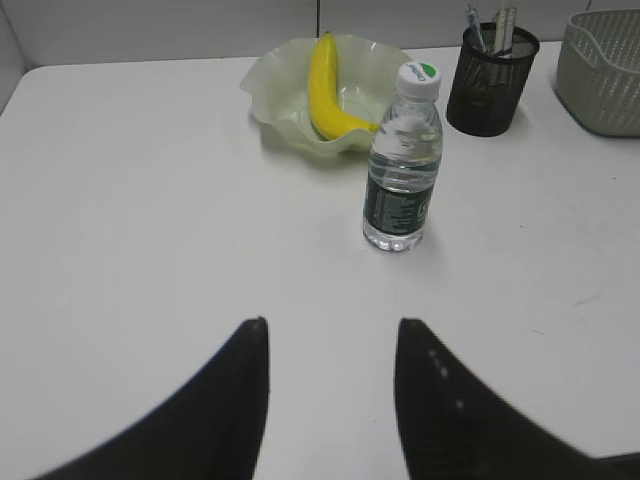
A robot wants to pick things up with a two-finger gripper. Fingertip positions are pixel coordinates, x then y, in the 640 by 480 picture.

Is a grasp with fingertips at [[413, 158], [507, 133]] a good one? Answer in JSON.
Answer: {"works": false, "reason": "misses"}

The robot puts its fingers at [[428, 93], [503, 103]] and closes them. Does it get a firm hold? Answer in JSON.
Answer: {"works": false, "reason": "finger_hits_object"}

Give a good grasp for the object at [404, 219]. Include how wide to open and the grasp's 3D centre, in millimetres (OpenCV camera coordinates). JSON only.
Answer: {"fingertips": [[373, 109], [449, 120]], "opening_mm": 56, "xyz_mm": [67, -79, 363]}

